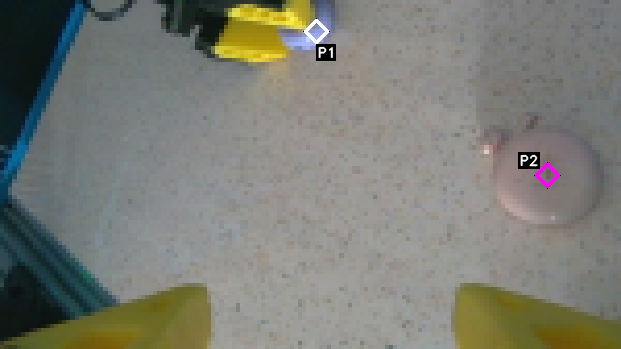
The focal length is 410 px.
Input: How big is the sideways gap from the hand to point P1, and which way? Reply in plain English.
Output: About 8 millimetres to the left.
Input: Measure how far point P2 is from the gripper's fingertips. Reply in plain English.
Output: I estimate 149 millimetres.
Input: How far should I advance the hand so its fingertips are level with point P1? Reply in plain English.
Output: 258 millimetres forward.
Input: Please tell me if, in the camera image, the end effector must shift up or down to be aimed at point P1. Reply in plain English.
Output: Up, in its own frame.
